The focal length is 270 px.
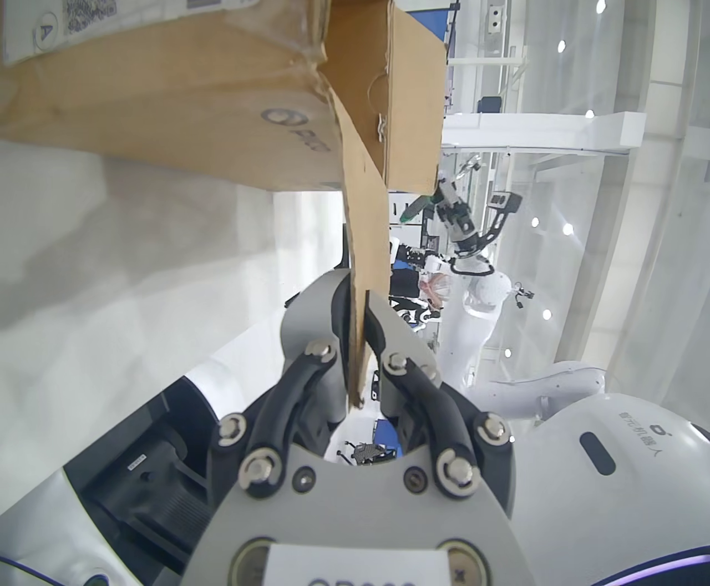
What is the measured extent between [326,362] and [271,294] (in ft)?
1.102

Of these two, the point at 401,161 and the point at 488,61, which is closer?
the point at 401,161

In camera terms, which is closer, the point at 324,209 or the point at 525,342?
the point at 324,209

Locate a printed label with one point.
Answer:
(51, 28)

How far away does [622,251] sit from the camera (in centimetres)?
411.8

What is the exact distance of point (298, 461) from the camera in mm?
61

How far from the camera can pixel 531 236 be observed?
6138mm

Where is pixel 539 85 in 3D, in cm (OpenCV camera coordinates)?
(350.4, -414.5, 495.4)

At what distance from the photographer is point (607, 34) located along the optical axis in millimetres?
3546

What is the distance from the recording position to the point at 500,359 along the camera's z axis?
6389 mm

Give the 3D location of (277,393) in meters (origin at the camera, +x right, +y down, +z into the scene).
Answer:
(-0.024, 0.029, 0.075)

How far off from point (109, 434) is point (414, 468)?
0.698 meters

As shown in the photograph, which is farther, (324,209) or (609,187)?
(609,187)

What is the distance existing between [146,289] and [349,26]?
396 millimetres

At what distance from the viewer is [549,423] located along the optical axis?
0.429 meters

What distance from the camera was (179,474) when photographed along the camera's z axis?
23.61 inches

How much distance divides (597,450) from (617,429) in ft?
0.131

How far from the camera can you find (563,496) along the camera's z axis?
31.9cm
